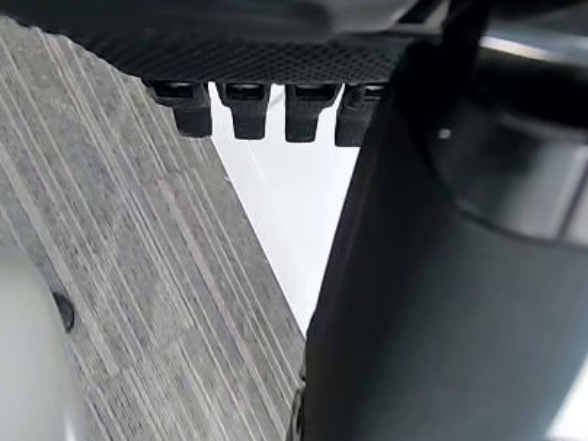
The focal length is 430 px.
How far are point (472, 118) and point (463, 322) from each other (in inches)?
0.82

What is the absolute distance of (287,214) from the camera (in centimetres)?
60.9

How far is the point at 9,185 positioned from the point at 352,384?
1.944ft

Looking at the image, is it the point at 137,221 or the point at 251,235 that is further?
the point at 251,235

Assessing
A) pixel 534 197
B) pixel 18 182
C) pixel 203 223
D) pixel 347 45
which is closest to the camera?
pixel 534 197

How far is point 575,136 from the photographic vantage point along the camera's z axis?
0.04 metres

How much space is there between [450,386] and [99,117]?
63.2 cm

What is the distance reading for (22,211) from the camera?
52.7 centimetres

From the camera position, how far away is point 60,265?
54.0 cm

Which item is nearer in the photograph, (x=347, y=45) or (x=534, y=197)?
(x=534, y=197)

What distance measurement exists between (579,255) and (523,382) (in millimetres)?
16

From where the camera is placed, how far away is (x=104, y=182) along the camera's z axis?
582mm

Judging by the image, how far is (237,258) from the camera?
0.67m

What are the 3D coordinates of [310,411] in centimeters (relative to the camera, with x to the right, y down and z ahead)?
(0.2, 2.8, 6.5)

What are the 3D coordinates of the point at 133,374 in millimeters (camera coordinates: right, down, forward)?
(-211, 201, 567)

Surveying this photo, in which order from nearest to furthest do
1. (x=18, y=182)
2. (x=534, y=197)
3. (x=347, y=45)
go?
(x=534, y=197)
(x=347, y=45)
(x=18, y=182)

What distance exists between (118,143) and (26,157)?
0.12 metres

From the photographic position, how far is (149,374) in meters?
0.58

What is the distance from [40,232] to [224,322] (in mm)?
278

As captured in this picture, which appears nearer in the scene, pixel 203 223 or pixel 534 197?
pixel 534 197

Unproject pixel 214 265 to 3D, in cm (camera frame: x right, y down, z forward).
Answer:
(-11.9, 6.7, 65.0)

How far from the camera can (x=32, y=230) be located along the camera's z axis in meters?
0.53

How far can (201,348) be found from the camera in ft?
2.04
